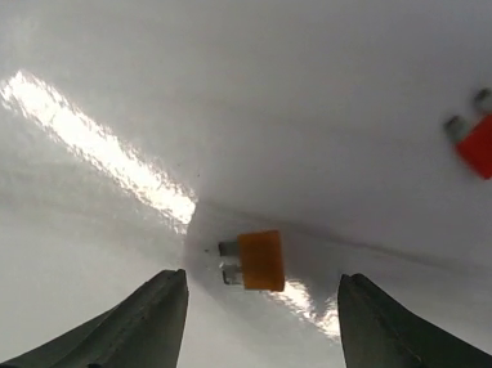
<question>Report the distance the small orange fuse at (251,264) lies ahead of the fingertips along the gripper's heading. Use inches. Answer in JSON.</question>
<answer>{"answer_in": 0.3}</answer>
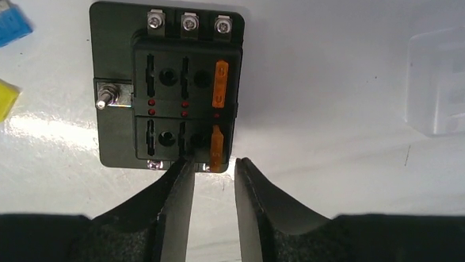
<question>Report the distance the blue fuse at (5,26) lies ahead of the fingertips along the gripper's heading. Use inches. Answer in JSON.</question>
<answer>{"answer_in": 1.7}</answer>
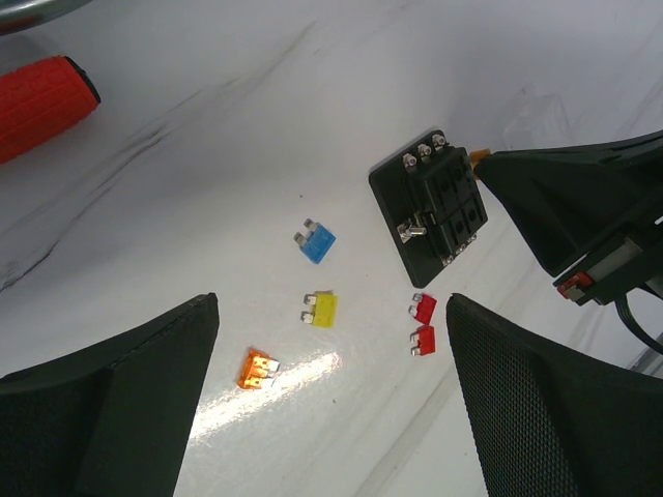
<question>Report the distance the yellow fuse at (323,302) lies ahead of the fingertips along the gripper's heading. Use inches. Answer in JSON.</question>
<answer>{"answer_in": 1.7}</answer>
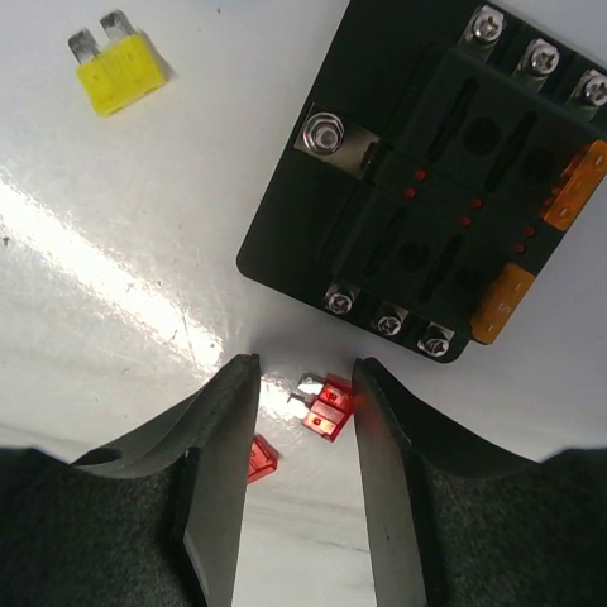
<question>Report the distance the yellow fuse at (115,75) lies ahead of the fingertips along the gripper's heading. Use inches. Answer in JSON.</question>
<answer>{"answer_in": 1.5}</answer>
